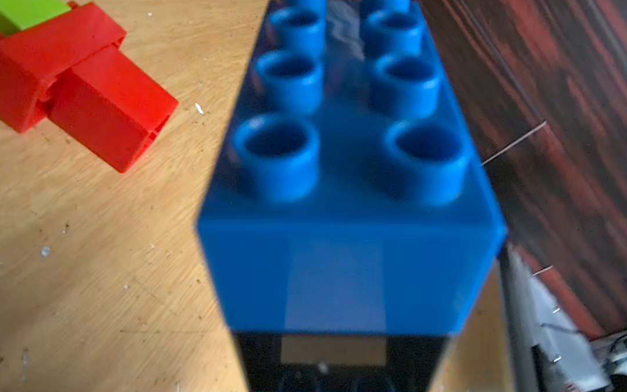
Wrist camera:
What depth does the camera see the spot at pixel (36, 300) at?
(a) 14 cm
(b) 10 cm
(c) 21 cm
a
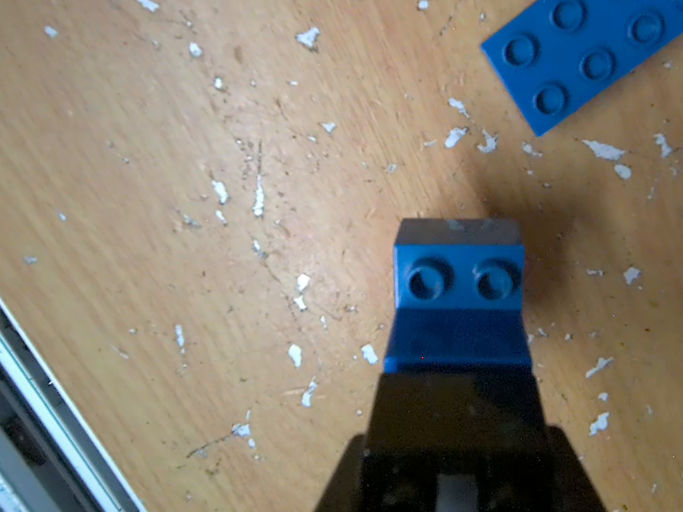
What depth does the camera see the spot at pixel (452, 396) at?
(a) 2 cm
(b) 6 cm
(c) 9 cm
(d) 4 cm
c
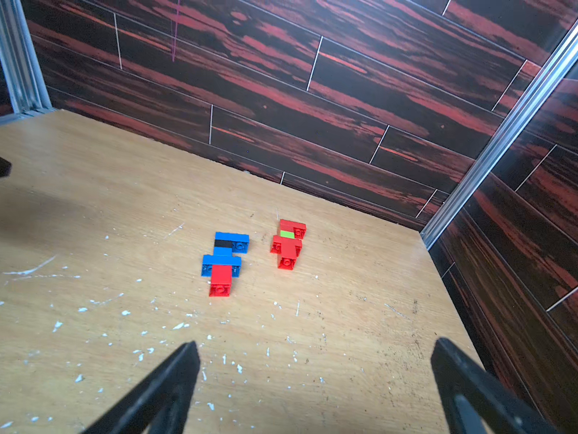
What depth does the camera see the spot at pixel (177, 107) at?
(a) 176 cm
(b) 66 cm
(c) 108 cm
b
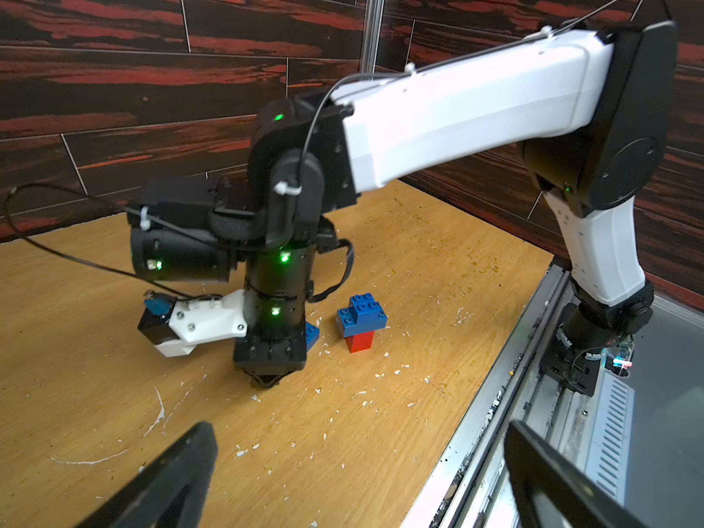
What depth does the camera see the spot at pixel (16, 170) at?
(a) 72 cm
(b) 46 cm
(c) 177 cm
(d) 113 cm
b
